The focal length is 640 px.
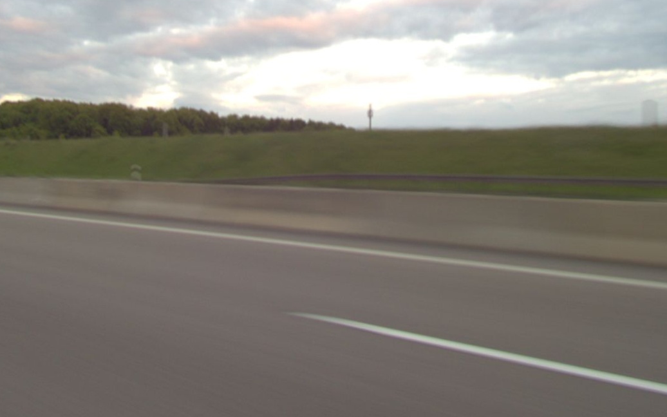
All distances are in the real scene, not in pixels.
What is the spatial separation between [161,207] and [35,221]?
10.1 feet

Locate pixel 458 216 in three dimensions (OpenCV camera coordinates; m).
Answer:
(1.96, 0.11, 10.49)

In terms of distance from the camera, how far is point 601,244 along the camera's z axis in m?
9.23

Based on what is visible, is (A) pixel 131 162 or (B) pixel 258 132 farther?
(A) pixel 131 162

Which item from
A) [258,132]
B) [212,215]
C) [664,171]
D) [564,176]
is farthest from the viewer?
[258,132]

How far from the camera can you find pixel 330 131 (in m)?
44.6

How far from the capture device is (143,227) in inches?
521

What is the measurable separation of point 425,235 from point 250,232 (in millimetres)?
3518

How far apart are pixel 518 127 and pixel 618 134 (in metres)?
5.47

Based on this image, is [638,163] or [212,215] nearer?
[212,215]

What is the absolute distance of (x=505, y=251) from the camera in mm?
9877

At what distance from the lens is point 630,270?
865cm

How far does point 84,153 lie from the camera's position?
5848cm

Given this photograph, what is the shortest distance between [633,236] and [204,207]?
27.6 feet

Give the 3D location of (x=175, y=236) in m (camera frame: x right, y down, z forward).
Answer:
(-2.89, 0.51, 11.63)

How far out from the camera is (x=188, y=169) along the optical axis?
155ft

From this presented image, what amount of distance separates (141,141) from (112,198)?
138 feet

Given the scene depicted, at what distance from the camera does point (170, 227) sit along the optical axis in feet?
43.7

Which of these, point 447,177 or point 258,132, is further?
point 258,132

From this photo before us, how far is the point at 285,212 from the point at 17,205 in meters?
10.4

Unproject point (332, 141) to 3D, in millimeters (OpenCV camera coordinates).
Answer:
(-105, -4320, 42606)

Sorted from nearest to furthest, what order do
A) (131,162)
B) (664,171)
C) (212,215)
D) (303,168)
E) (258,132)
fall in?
(212,215)
(664,171)
(303,168)
(258,132)
(131,162)

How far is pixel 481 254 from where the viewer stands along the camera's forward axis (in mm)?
9763
